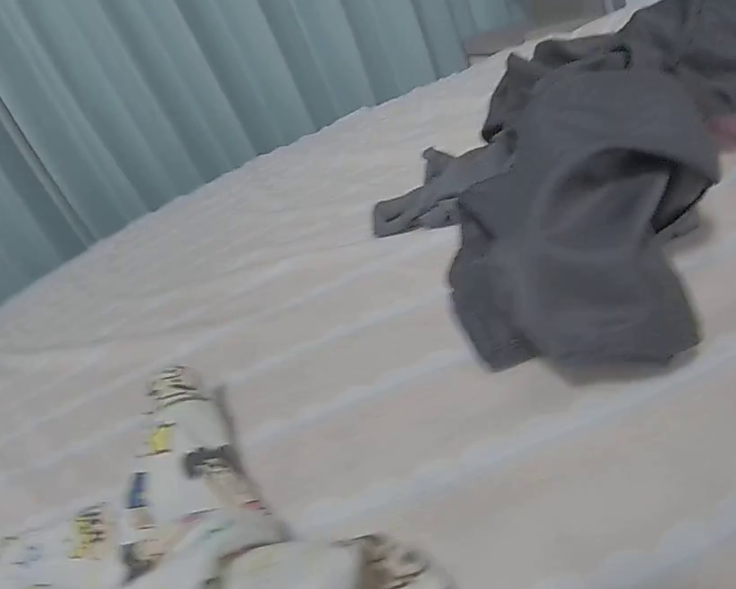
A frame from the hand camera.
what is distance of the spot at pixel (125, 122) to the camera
~122.4 centimetres
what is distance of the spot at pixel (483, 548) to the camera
~17.5 centimetres
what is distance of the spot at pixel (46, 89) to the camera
~111.6 centimetres
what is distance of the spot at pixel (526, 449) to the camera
~20.9 centimetres
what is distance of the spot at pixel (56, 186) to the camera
~123.9 centimetres
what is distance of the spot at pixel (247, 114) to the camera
~131.5 centimetres
